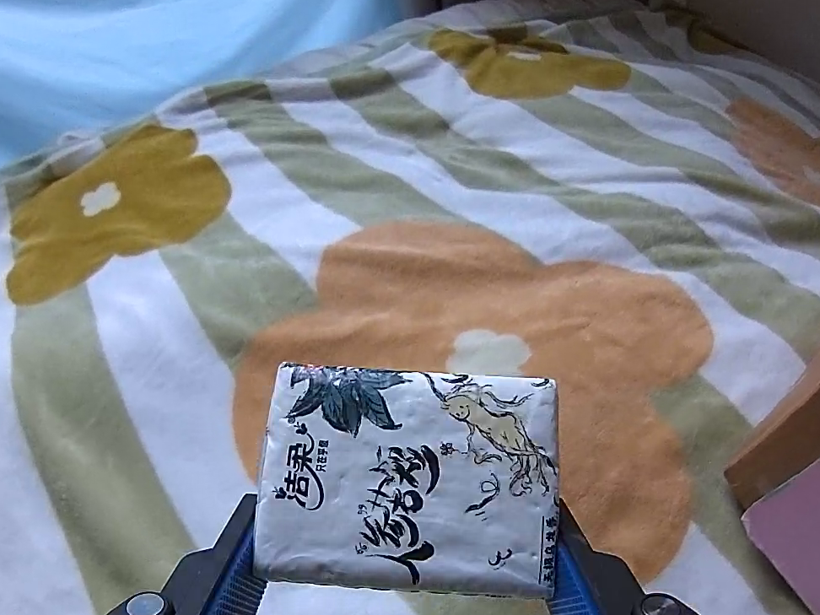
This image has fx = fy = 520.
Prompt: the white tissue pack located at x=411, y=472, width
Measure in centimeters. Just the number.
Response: 6.1

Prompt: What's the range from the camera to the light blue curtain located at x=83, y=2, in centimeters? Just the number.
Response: 58.1

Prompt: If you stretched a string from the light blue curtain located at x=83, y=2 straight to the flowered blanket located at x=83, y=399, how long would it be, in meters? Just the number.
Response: 0.792

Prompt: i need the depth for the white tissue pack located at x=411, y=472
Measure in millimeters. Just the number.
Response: 102

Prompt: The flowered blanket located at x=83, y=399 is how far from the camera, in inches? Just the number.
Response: 10.9

